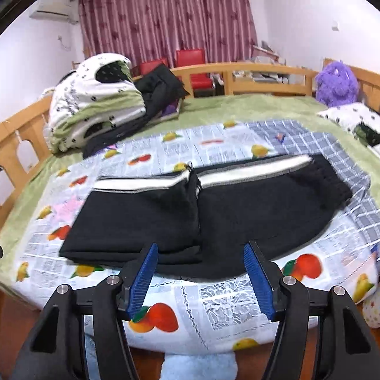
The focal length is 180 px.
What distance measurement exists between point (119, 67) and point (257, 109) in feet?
2.483

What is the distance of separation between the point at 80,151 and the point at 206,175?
76.4 centimetres

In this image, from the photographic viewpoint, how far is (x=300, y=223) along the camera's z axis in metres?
0.280

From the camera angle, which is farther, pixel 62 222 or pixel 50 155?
pixel 50 155

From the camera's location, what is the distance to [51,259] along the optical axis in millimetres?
311

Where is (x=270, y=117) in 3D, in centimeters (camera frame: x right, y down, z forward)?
(37.4, -35.1, 75.1)

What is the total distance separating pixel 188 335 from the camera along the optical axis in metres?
0.197

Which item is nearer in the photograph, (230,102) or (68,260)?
(68,260)

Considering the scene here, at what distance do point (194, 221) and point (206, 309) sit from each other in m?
0.146

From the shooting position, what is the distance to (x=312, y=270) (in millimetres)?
217

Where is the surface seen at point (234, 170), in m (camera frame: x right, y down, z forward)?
(0.106, -0.048, 0.424)

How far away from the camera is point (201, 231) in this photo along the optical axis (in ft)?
0.988

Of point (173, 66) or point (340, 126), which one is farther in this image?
point (173, 66)

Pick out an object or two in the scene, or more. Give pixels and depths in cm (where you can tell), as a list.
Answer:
- pants (227,208): 34.7 cm
- wooden rail (256,76): 165.5 cm
- purple plush toy (336,83)
- spotted pillow (379,138)

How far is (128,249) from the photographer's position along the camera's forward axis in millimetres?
279

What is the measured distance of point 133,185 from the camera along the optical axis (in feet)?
1.314

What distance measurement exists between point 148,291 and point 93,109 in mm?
791

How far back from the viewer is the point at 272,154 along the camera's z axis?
49.0 cm
